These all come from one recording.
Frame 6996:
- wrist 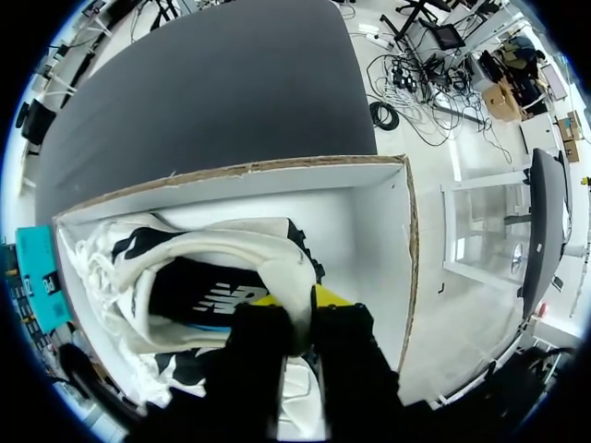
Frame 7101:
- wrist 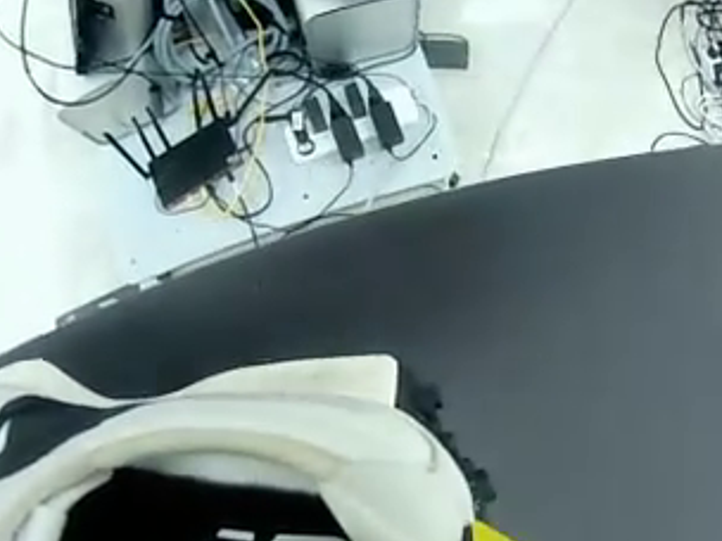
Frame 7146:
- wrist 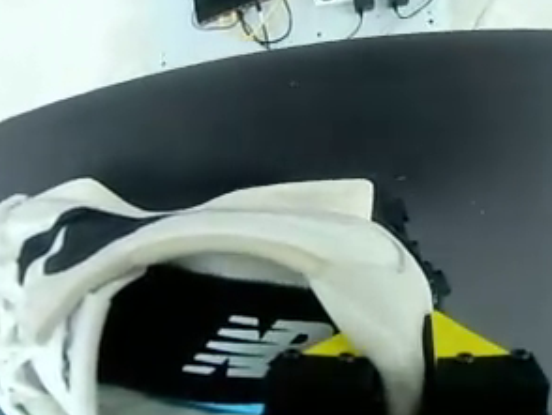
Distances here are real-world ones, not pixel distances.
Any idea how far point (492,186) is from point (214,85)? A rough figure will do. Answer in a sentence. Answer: It comes to 21 cm.
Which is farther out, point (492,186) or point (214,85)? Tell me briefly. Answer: Point (214,85), by depth.
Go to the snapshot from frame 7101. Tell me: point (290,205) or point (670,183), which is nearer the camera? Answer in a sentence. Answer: Point (670,183) is closer.
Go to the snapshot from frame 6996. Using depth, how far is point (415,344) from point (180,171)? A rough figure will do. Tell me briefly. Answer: Roughly 169 cm in a straight line.
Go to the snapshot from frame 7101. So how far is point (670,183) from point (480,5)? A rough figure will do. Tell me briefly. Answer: Approximately 108 cm.
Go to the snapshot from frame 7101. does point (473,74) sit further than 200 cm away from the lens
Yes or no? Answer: no
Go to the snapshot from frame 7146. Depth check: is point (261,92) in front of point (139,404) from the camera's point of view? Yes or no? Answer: no
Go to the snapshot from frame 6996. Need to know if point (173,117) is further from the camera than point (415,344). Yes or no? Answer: no
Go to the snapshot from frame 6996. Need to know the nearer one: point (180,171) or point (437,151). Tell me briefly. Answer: Point (180,171), I think.
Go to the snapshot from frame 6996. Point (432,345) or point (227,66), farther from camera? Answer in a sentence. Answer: Point (432,345) is further.
